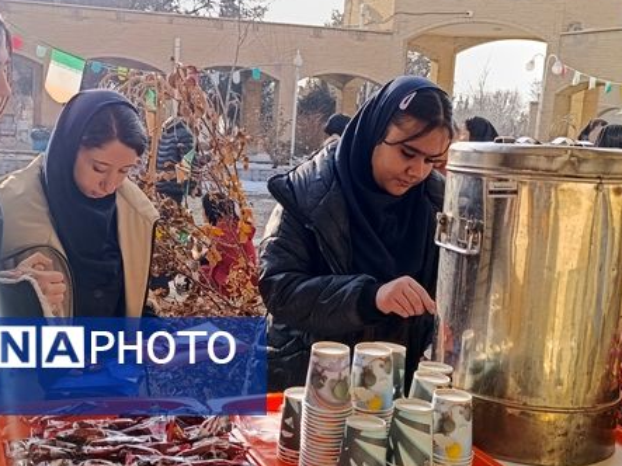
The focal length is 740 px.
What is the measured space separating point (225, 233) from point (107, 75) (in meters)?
1.39

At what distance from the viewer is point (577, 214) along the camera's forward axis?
3.10 feet

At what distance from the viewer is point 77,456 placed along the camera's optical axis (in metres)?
0.93

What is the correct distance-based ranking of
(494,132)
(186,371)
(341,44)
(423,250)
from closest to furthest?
1. (423,250)
2. (186,371)
3. (494,132)
4. (341,44)

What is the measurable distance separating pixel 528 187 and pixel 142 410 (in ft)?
2.07

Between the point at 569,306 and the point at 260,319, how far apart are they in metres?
1.78

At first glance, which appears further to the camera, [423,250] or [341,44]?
[341,44]

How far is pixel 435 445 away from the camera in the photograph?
0.85 metres

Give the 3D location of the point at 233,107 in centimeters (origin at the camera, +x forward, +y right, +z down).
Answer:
(329, -35, -56)

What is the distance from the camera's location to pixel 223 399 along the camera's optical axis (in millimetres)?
1121

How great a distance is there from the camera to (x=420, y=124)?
140 cm

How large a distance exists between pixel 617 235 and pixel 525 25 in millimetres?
18614

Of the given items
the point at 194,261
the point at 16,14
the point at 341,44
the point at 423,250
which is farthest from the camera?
the point at 341,44

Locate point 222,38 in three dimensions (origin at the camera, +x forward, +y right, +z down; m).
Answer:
(16.98, -2.05, -4.51)

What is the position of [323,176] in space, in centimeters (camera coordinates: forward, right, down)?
(151, 3, -12)

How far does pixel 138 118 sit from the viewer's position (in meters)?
1.88

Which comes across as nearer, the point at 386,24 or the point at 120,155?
the point at 120,155

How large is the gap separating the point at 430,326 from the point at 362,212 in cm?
26

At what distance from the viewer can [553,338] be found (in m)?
0.96

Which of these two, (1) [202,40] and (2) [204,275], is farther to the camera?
(1) [202,40]

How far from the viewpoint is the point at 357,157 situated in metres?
1.49

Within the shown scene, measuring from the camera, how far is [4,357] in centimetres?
141

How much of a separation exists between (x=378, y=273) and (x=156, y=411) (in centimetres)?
57
